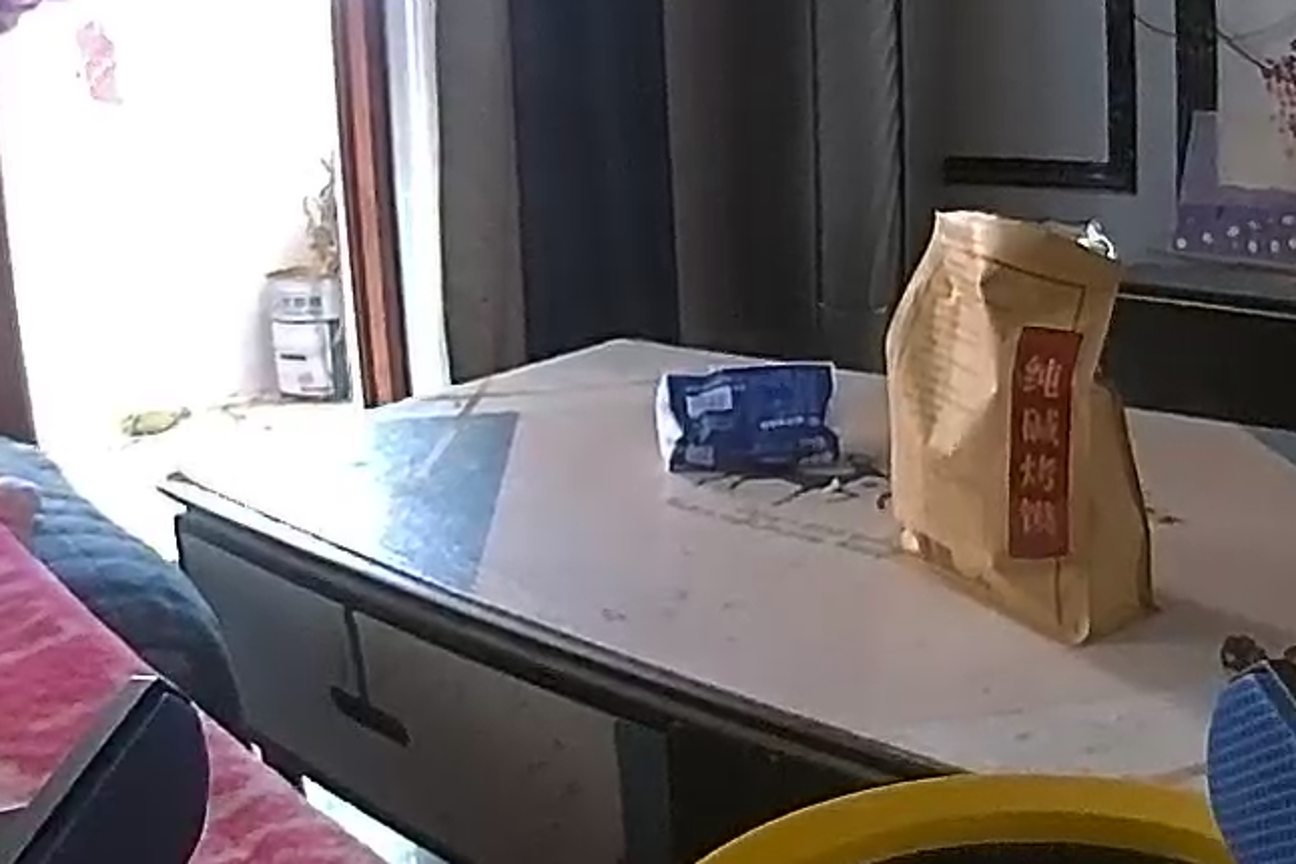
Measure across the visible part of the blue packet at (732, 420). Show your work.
Physical size ≈ 14.8 cm
Edges: (661, 427), (827, 413)
Apparent size = √((827 − 661)² + (427 − 413)²) = 167 px
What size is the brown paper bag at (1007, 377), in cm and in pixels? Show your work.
Physical size ≈ 25.4 cm
Edges: (993, 214), (1030, 622)
Apparent size = √((1030 − 993)² + (622 − 214)²) = 410 px
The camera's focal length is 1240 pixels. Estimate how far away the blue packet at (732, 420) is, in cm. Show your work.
Depth = focal length × physical size ÷ apparent size = 1240 × 14.8 ÷ 167 = 109.9 cm
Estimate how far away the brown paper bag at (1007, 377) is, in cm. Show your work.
Depth = focal length × physical size ÷ apparent size = 1240 × 25.4 ÷ 410 = 76.8 cm
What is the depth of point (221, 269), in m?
2.906
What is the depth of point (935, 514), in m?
0.804
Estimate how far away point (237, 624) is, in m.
1.079
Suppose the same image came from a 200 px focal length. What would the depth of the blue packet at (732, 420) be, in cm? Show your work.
Depth = focal length × physical size ÷ apparent size = 200 × 14.8 ÷ 167 = 17.7 cm
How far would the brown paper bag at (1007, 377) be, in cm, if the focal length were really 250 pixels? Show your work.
Depth = focal length × physical size ÷ apparent size = 250 × 25.4 ÷ 410 = 15.5 cm
